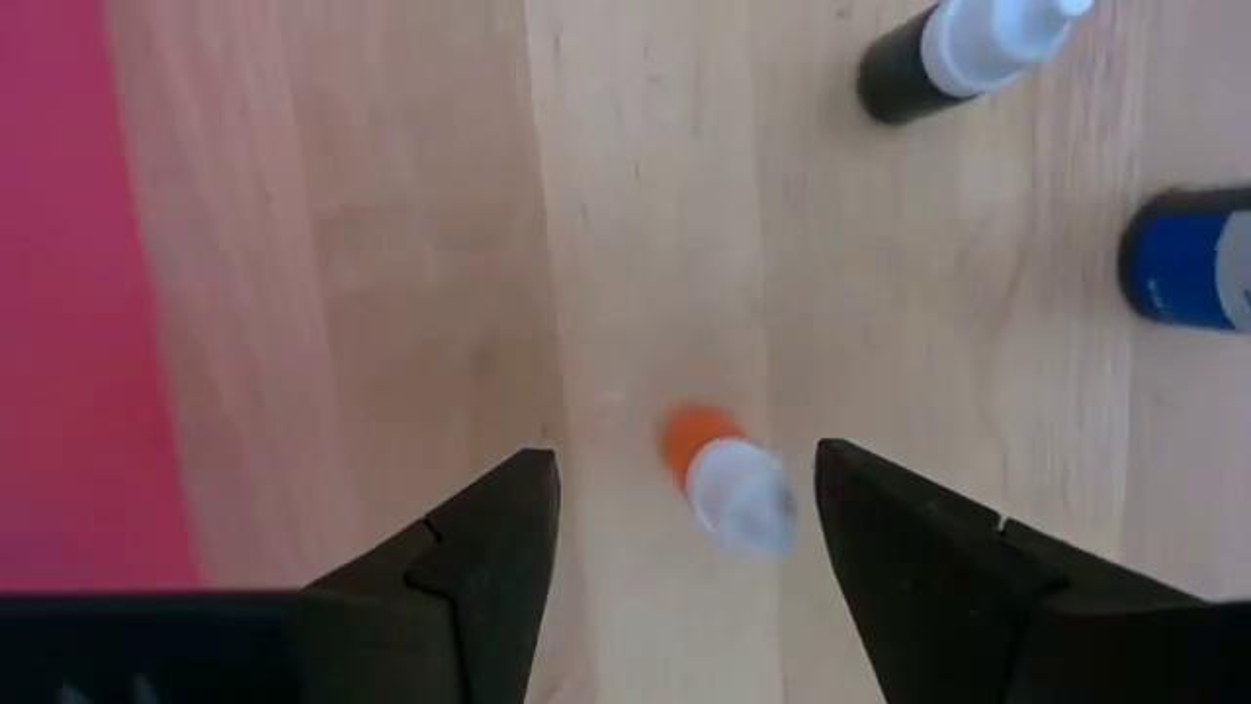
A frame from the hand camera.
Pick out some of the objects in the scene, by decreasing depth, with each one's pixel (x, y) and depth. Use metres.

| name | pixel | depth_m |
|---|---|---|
| blue bottle | [1185, 259] | 0.136 |
| red mat | [90, 493] | 0.132 |
| orange bottle white cap | [733, 487] | 0.111 |

